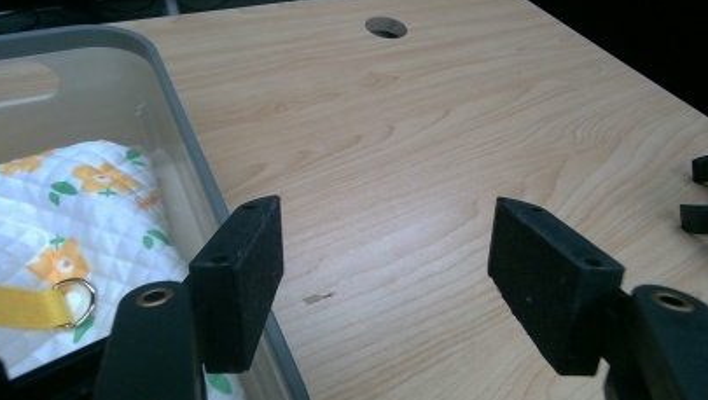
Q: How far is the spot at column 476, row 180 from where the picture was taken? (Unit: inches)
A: 12.0
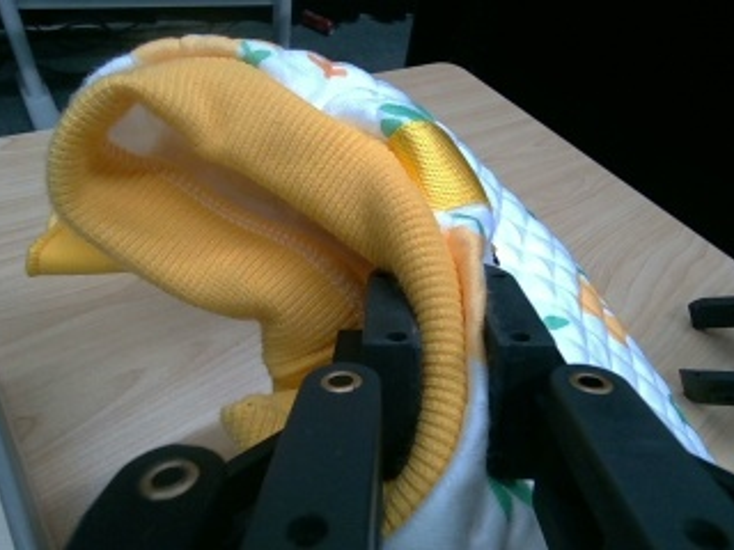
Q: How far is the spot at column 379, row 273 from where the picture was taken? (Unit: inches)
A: 3.9
